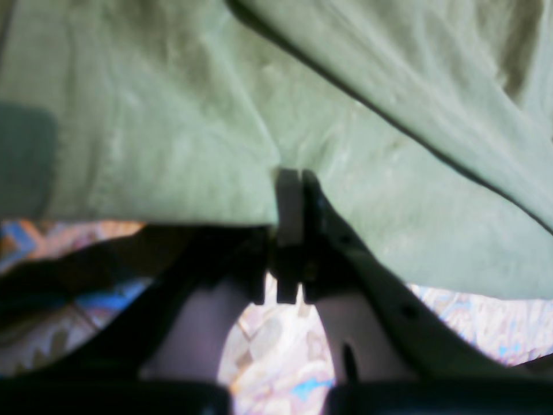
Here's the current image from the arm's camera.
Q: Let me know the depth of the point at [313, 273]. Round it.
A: 4 in
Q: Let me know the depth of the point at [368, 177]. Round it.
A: 6 in
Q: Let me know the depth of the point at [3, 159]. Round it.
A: 3 in
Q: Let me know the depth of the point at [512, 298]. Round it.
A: 10 in
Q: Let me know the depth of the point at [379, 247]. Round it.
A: 6 in
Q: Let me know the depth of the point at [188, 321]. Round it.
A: 3 in
